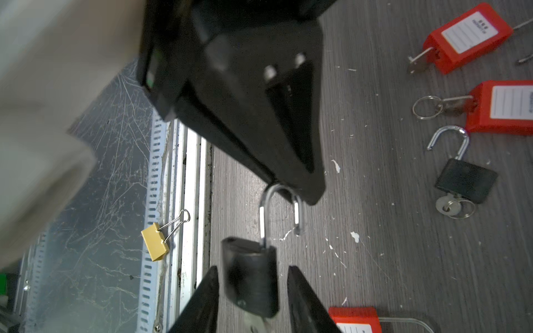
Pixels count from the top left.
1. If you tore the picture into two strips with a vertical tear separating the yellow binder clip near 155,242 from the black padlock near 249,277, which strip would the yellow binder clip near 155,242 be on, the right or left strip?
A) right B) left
B
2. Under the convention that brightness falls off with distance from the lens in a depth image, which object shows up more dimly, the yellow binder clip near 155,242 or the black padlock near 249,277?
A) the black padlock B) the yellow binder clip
B
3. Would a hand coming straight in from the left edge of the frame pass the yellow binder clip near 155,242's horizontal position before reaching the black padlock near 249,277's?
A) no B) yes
B
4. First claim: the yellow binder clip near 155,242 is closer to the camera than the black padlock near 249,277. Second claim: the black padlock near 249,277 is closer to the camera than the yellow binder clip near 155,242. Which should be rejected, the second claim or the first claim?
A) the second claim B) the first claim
B
